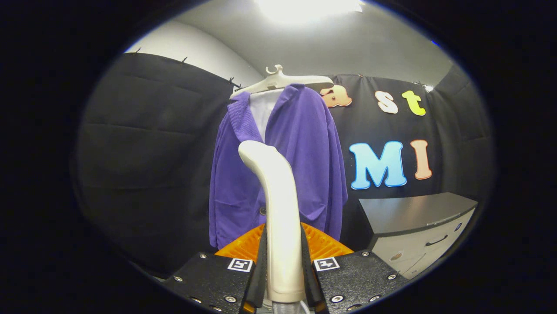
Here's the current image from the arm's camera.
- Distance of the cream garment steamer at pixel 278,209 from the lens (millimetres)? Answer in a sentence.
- From where the picture was taken, the cream garment steamer at pixel 278,209 is about 115 millimetres away.
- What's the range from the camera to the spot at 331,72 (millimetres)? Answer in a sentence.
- The camera depth at the spot at 331,72 is 2204 millimetres.
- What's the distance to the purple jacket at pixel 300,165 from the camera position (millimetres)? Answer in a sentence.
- The purple jacket at pixel 300,165 appears at a camera distance of 328 millimetres.
